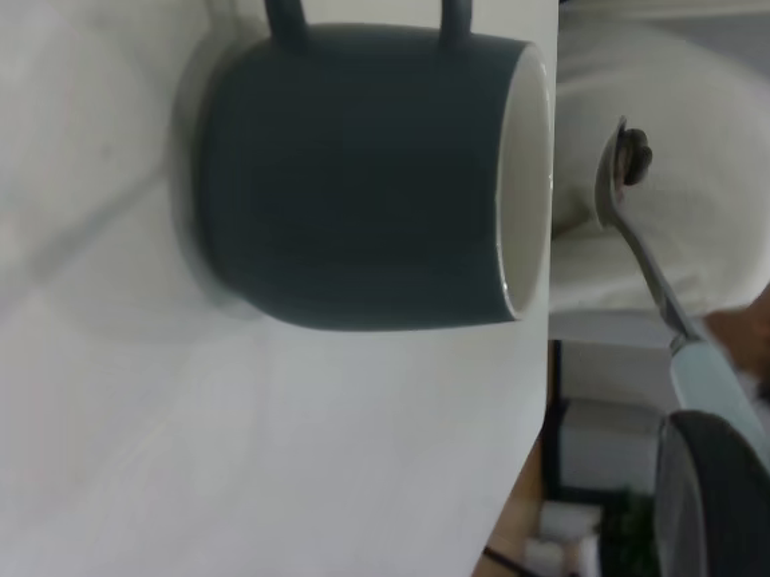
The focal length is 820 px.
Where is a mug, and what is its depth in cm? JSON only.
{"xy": [372, 185], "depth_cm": 21.2}
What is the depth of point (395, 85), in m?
0.21
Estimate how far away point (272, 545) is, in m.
0.30
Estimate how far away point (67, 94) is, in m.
0.19
